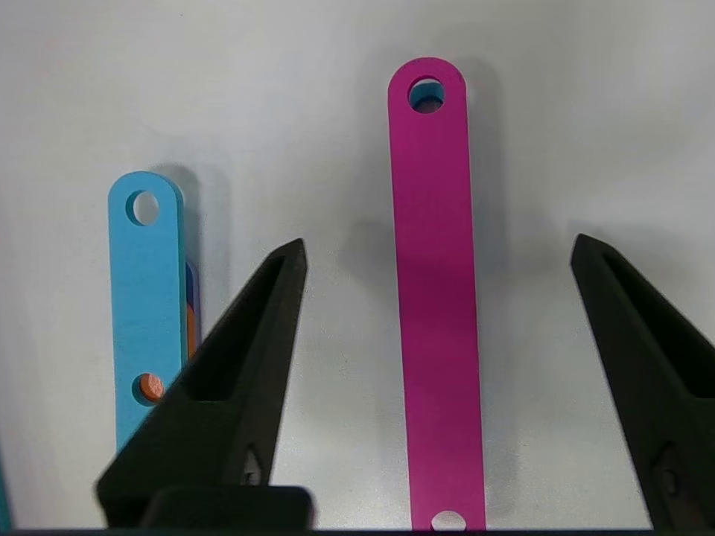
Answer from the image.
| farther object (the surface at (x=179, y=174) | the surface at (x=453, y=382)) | surface at (x=179, y=174) |
